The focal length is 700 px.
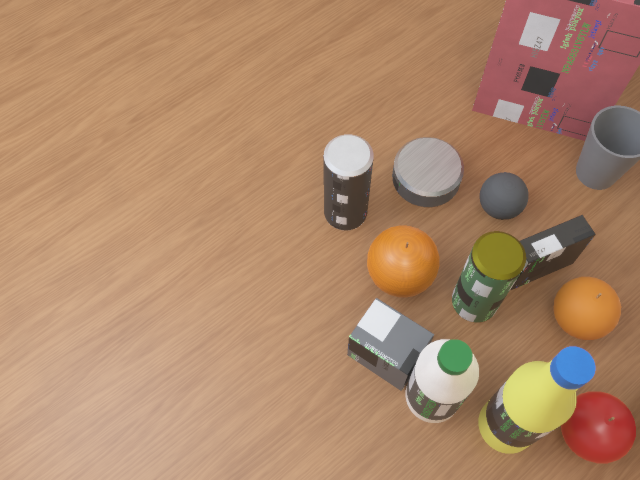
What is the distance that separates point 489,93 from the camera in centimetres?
88.8

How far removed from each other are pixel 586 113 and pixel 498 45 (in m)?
0.147

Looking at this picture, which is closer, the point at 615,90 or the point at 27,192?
the point at 615,90

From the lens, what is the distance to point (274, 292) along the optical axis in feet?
2.690

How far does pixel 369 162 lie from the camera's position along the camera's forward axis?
2.431 feet

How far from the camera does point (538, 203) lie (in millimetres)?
869

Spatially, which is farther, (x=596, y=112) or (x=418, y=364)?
(x=596, y=112)

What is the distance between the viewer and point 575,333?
0.760 meters

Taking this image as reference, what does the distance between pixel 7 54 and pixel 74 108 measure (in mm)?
141

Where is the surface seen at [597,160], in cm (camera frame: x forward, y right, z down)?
(82.0, 32.3, -9.3)

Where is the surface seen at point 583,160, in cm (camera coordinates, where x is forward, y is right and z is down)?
(85.1, 31.8, -9.6)

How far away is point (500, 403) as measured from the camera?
0.657m

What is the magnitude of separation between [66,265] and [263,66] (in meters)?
0.372

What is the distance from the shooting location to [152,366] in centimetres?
78.3

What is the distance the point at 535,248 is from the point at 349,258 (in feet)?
0.700

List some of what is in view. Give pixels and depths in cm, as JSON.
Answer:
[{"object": "box", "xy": [388, 343], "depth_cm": 72.3}, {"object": "cup", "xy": [616, 138], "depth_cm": 85.9}]

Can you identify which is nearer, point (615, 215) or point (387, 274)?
point (387, 274)

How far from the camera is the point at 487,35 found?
0.985 meters
